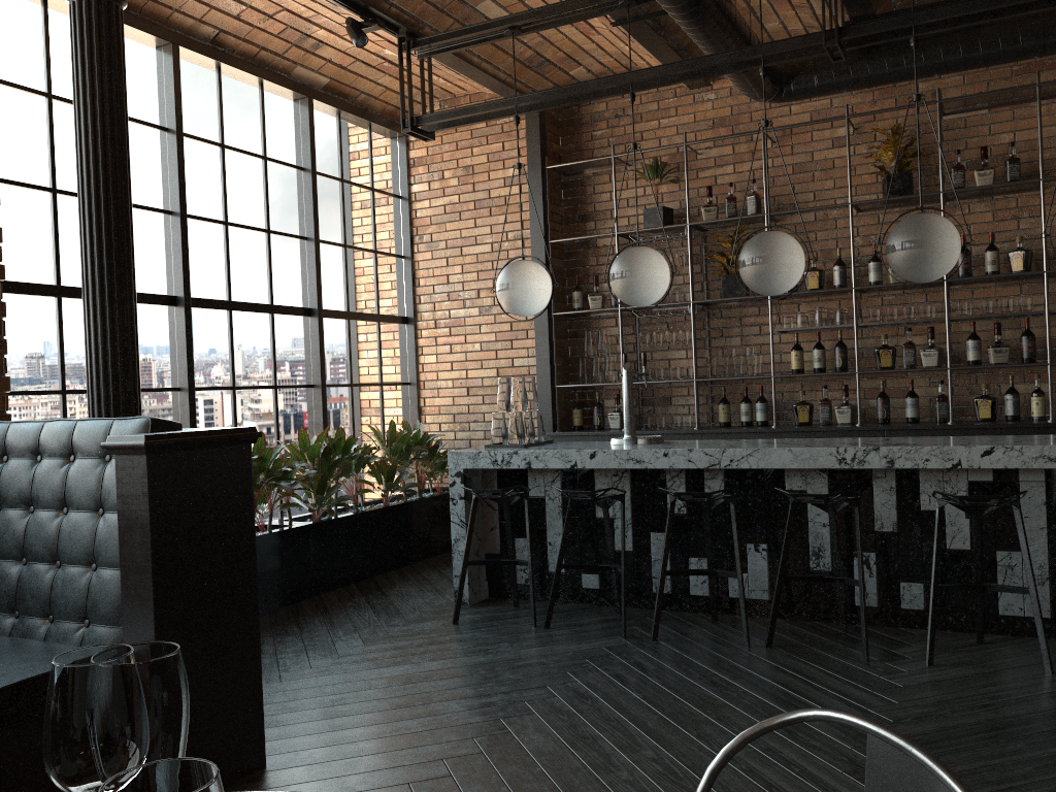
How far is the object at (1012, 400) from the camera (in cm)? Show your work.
Opposite edges: (1012, 375), (1012, 421)
True size: about 30.1 cm
Apparent size = 421 - 375 = 46 px
Focal length: about 910 px
Distance from the camera = focal length * true size / apparent size = 910 * 30.1 / 46 = 595.5 cm
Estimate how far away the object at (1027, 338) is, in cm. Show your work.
Opposite edges: (1027, 318), (1029, 363)
True size: about 28.9 cm
Apparent size = sqrt((1029 - 1027)^2 + (363 - 318)^2) = 45 px
Distance from the camera = focal length * true size / apparent size = 910 * 28.9 / 45 = 584.4 cm
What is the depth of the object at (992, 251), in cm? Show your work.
Opposite edges: (991, 232), (993, 275)
True size: about 27.6 cm
Apparent size = sqrt((993 - 991)^2 + (275 - 232)^2) = 43 px
Distance from the camera = focal length * true size / apparent size = 910 * 27.6 / 43 = 584.1 cm
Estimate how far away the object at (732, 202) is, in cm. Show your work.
Opposite edges: (730, 182), (732, 218)
True size: about 26.0 cm
Apparent size = sqrt((732 - 730)^2 + (218 - 182)^2) = 36 px
Distance from the camera = focal length * true size / apparent size = 910 * 26.0 / 36 = 657.2 cm
